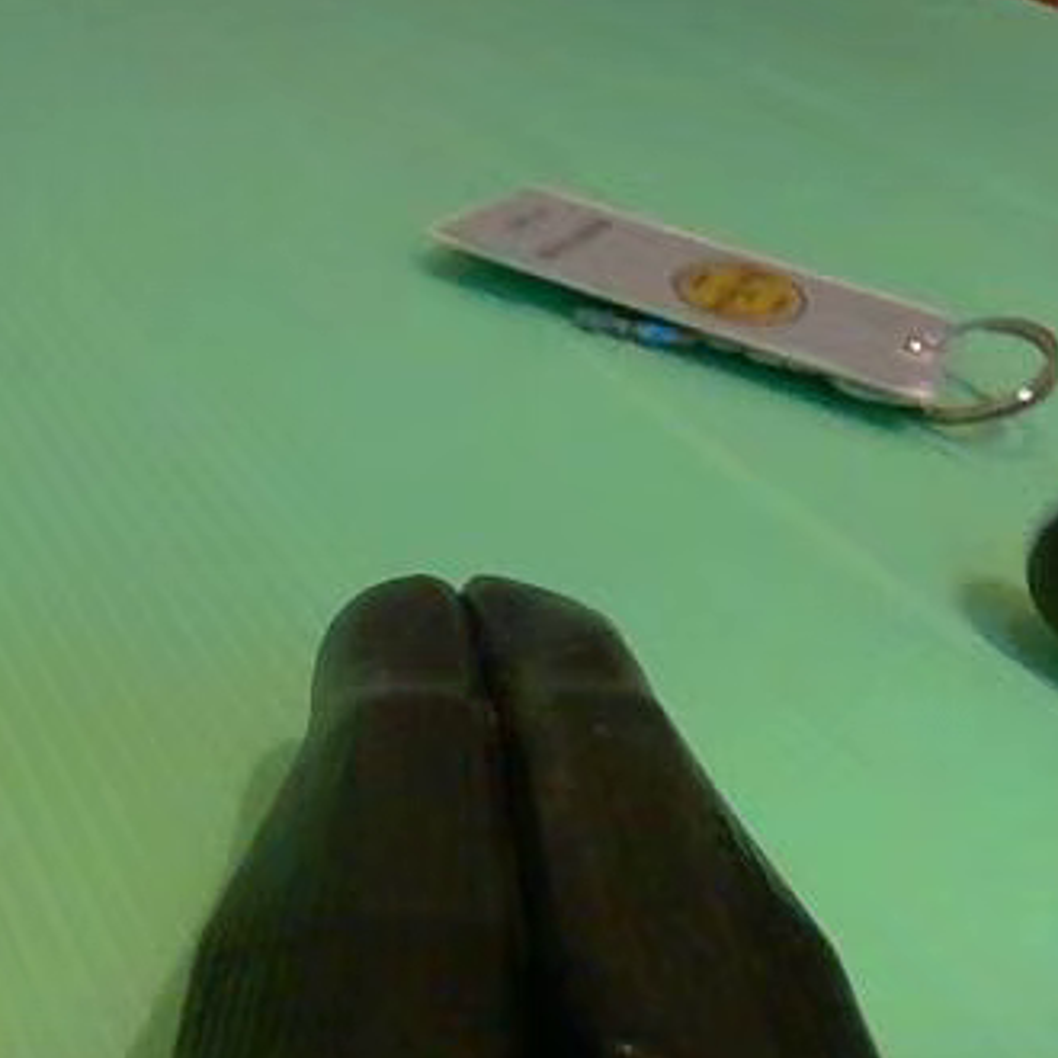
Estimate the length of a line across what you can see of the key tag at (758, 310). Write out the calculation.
Real size: about 10.6 cm
Edges: (439, 224), (1052, 390)
Apparent size = sqrt((1052 - 439)^2 + (390 - 224)^2) = 635 px
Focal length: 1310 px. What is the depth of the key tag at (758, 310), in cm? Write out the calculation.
Depth = focal length * real size / apparent size = 1310 * 10.6 / 635 = 21.9 cm
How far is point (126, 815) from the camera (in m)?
0.126
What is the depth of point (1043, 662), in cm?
16.0
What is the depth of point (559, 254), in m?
0.228
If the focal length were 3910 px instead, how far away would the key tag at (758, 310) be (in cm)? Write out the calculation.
Depth = focal length * real size / apparent size = 3910 * 10.6 / 635 = 65.3 cm
